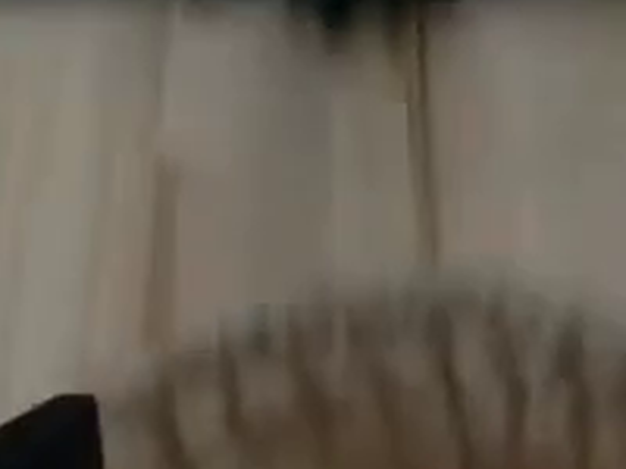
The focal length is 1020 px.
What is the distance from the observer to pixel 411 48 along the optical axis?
564 millimetres

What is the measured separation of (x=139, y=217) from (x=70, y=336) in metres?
0.07

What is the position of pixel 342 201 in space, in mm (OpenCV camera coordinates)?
(15, -16, 517)

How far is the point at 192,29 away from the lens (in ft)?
1.89

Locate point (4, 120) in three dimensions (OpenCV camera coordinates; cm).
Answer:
(-16.6, -6.1, 55.3)

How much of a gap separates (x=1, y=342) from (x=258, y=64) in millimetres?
202

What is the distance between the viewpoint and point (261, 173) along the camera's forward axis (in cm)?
52.8

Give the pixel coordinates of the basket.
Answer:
(395,454)

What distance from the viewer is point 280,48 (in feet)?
1.86

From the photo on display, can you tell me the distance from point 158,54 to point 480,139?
0.18 metres

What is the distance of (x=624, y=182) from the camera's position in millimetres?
516

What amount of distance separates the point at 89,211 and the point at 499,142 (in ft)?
0.70

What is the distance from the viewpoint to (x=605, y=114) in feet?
1.76

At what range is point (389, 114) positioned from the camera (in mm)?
542

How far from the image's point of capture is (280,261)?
1.650 ft
